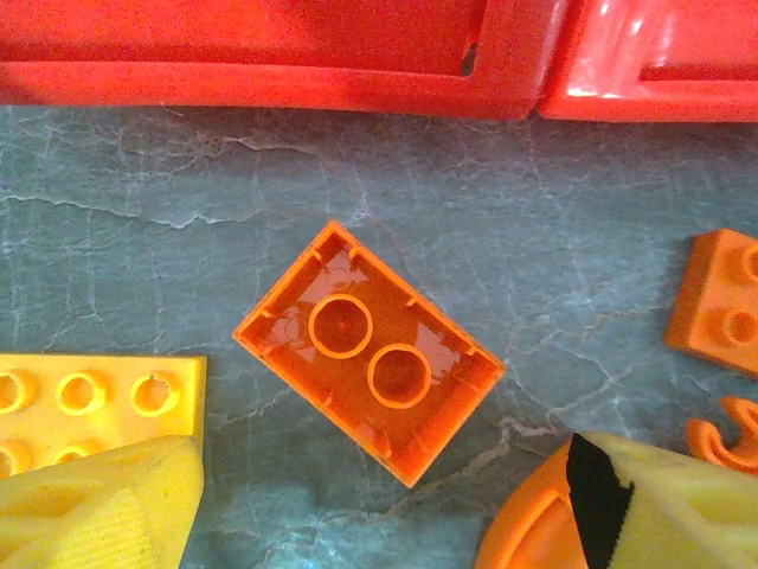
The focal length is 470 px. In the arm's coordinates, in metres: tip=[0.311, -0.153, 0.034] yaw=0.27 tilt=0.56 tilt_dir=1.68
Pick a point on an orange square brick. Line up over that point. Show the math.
Orange square brick: pixel (340, 328)
Going straight down, the gripper lands at: (377, 454)
Gap right in the picture ≈ -0.007 m
Gap up in the picture ≈ 0.026 m
Picture right, in the arm's axes = (cos(yaw), sin(yaw)) = (cos(0.27), sin(0.27)) = (0.964, 0.267)
Picture up, in the arm's axes = (-sin(yaw), cos(yaw)) = (-0.267, 0.964)
Move = gap right · picture right + gap up · picture up = -0.007 · (0.964, 0.267) + 0.026 · (-0.267, 0.964) = (-0.014, 0.023) m
Target = tip + move = (0.311, -0.153) + (-0.014, 0.023) = (0.297, -0.130) m
Length of the move = √((-0.014)² + 0.023²) = 0.027 m
Lined up before the move (within 0.02 m)? 0.027 ≥ 0.02, so no
